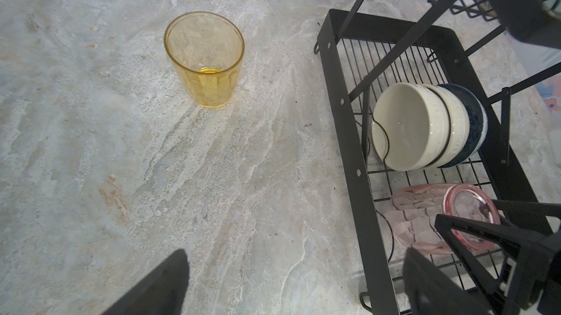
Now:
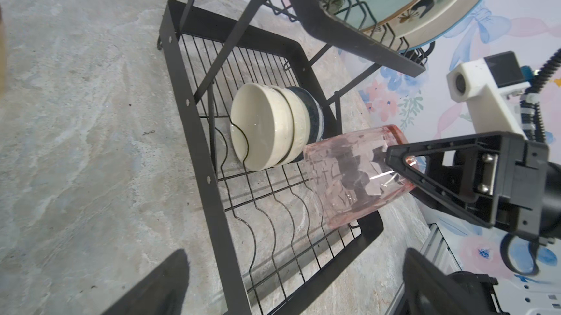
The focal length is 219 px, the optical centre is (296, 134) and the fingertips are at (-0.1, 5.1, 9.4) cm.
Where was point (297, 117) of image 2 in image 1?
[455, 121]
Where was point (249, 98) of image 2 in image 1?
[396, 97]
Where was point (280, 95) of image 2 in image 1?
[436, 95]
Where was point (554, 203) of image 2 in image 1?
out of view
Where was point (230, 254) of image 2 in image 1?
[377, 241]
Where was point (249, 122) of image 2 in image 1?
[391, 121]
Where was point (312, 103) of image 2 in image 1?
[472, 103]
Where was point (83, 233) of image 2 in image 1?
[270, 194]
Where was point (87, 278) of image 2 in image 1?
[272, 227]
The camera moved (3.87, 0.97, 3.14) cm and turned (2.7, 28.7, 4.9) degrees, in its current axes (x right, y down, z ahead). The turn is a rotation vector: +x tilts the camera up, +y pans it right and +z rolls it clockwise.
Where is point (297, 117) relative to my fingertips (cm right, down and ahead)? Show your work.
In image 1: (455, 121)
Lens distortion: small
Corrected for the turn = (455, 121) rotated by (-2.7, -28.7, -4.9) degrees = (323, 126)
Disparity in x = 323 - 297 = 26 px
Pixels from centre = 323 - 296 = 27 px
Depth = (focal length * move right - pixels from centre * move ahead) / disparity = (219 * 3.87 - 27 * 3.14) / 26 = (847.53 - 84.78) / 26 = 762.75 / 26 = 29.3 cm
Right of the camera ≈ 0.1 cm
Down from the camera ≈ -2.1 cm
Offset = (right, down, depth) - fingertips = (0.1, -2.1, 29.3) - (-0.1, 5.1, 9.4) = (0.2, -7.2, 19.9) cm
Between the fingers? no
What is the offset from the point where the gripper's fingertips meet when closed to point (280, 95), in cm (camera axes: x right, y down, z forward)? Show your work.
In image 1: (436, 95)
Lens distortion: small
Corrected for the turn = (436, 95) rotated by (-2.7, -28.7, -4.9) degrees = (308, 105)
Disparity in x = 308 - 280 = 28 px
Pixels from centre = 308 - 296 = 12 px
Depth = (focal length * move right - pixels from centre * move ahead) / disparity = (219 * 3.87 - 12 * 3.14) / 28 = (847.53 - 37.68) / 28 = 809.85 / 28 = 28.9 cm
Right of the camera ≈ -2.1 cm
Down from the camera ≈ -4.9 cm
Offset = (right, down, depth) - fingertips = (-2.1, -4.9, 28.9) - (-0.1, 5.1, 9.4) = (-2.0, -10.0, 19.5) cm
Between the fingers? no
